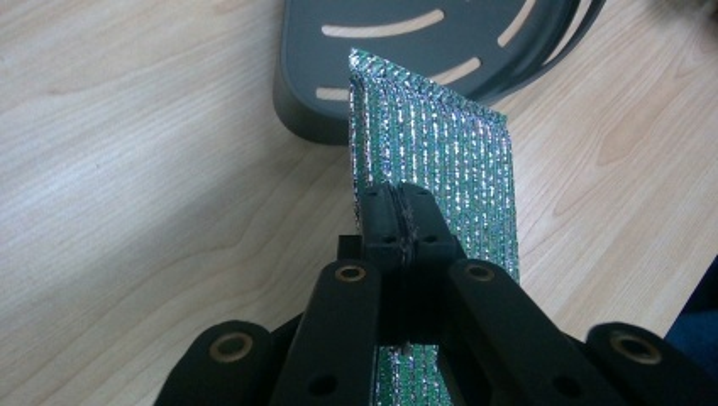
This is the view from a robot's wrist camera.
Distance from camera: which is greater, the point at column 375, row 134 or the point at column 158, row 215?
The point at column 158, row 215
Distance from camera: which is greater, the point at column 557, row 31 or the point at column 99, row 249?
The point at column 557, row 31
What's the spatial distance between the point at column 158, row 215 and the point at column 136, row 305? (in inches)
1.7in
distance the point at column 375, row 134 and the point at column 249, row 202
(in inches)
3.6in
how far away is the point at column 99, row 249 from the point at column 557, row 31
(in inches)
12.6in
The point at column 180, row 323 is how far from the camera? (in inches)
6.9in
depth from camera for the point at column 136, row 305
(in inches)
6.7in
